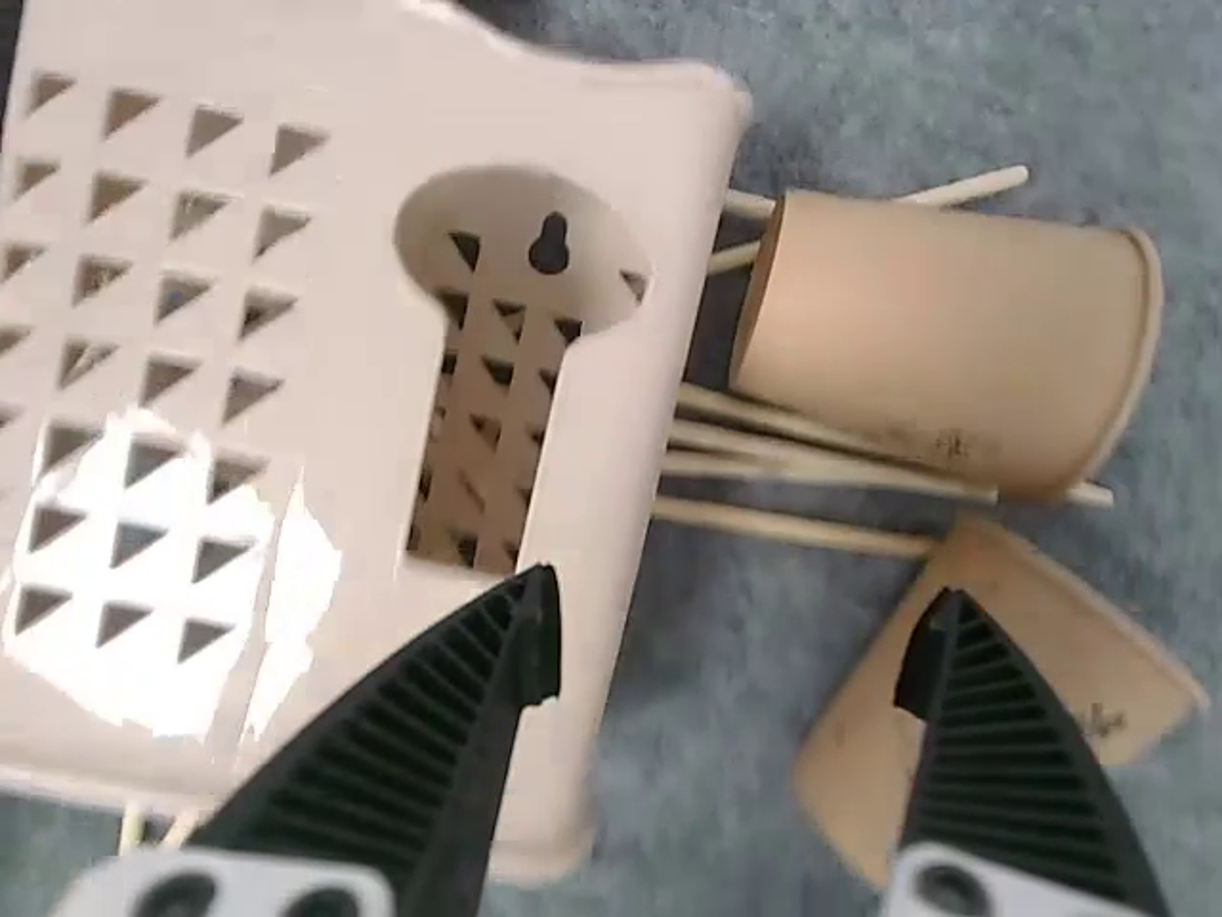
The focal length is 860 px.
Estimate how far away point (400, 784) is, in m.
0.089
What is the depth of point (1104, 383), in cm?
19.9
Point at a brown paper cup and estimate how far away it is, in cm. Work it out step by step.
Pixel: (978, 342)
Endpoints: (930, 465), (962, 213)
Size in pixels = sqrt((962 - 930)^2 + (465 - 213)^2) = 254 px
True size: about 6.2 cm
Distance = focal length * true size / size in pixels = 860 * 6.2 / 254 = 21.0 cm
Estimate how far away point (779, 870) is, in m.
0.257
